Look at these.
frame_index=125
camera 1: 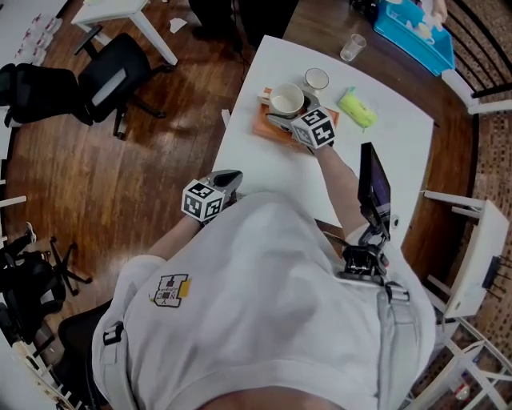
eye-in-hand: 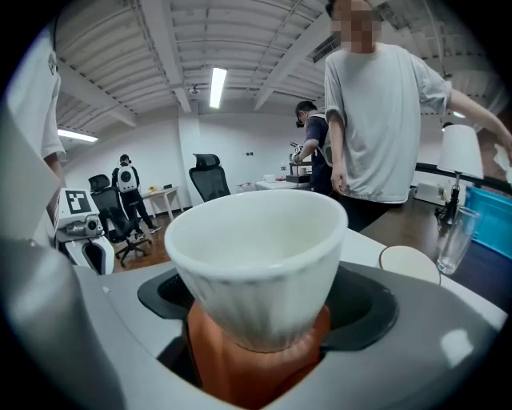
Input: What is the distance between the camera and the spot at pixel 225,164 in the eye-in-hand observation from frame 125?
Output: ~3.27 m
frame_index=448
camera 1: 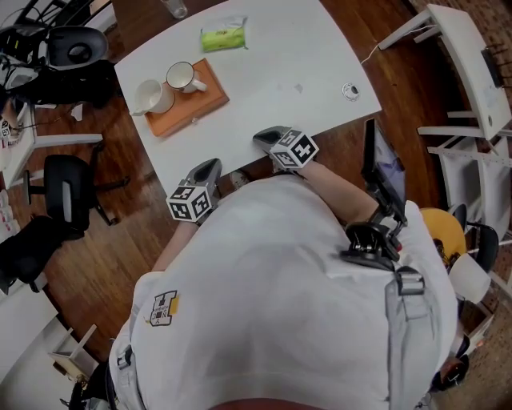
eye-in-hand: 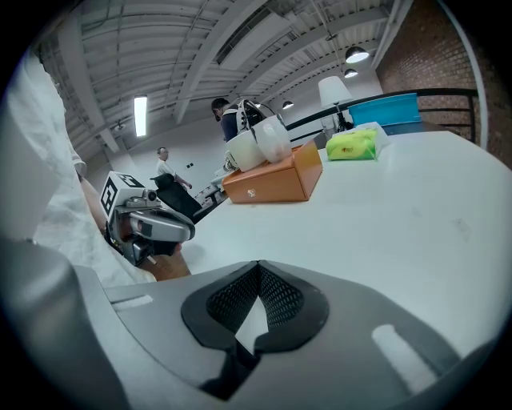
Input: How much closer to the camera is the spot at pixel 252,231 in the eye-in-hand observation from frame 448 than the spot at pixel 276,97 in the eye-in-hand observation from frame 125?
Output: 2.52 m
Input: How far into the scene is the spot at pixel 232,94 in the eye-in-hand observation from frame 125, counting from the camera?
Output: ~2.54 m
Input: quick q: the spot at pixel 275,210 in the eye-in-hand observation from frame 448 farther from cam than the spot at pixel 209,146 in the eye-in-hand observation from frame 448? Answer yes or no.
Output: no
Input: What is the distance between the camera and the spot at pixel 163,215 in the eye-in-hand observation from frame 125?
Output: ~3.00 m
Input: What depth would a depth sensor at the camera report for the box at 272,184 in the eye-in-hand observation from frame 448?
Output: ~0.23 m
